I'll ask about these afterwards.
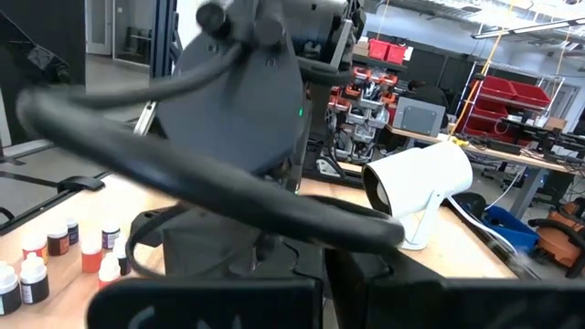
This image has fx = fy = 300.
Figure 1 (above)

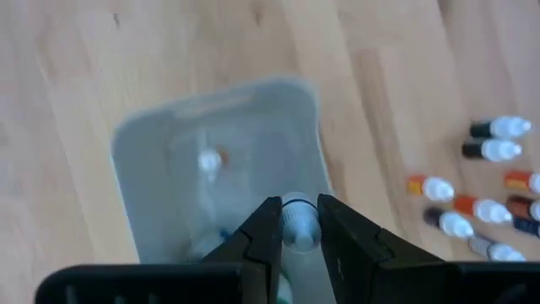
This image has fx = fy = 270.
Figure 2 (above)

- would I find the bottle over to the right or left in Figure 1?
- left
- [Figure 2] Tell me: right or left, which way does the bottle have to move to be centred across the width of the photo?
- left
